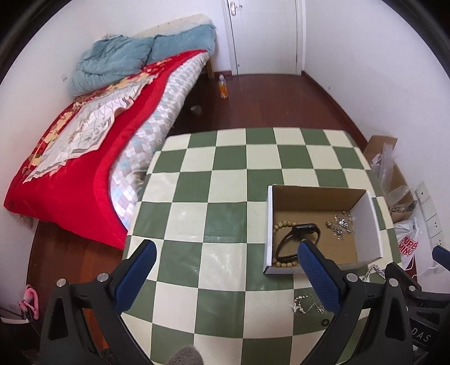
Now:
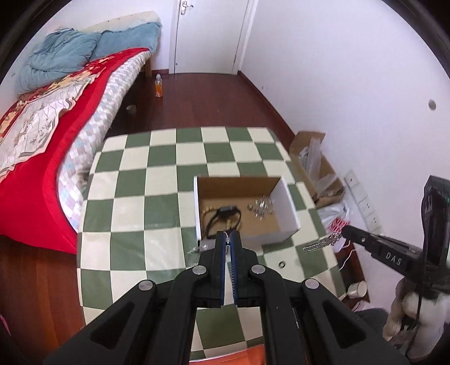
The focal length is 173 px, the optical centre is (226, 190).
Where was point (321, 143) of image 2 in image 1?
[394, 149]
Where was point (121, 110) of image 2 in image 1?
[184, 110]
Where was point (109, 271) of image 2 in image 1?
[155, 282]
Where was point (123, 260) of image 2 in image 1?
[174, 272]
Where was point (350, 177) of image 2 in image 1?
[421, 191]
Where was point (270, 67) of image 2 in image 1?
[334, 65]
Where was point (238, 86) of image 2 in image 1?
[304, 86]
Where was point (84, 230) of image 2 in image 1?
[134, 234]
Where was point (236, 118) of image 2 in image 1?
[306, 120]
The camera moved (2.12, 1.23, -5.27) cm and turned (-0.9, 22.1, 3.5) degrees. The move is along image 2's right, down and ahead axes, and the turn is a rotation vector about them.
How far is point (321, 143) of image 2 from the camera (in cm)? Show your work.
In image 1: (394, 149)
Lens distortion: too large to triangulate
Depth ≈ 97.1 cm
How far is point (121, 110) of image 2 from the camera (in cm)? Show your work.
In image 1: (184, 110)
Lens distortion: too large to triangulate
Depth ≈ 121.3 cm
